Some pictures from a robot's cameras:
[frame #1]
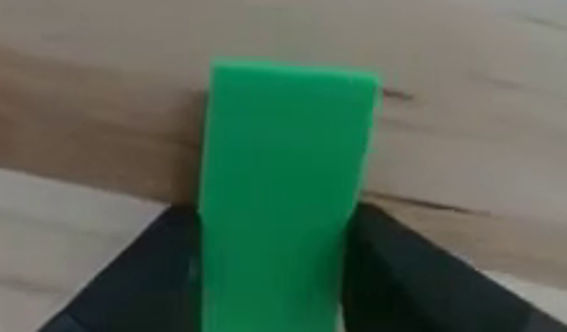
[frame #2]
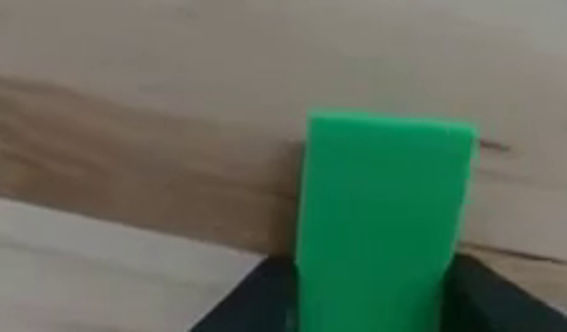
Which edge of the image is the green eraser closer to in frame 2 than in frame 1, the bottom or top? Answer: bottom
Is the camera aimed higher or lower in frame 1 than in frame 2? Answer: lower
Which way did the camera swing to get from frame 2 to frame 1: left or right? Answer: right
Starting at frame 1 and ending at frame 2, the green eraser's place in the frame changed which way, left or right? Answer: right
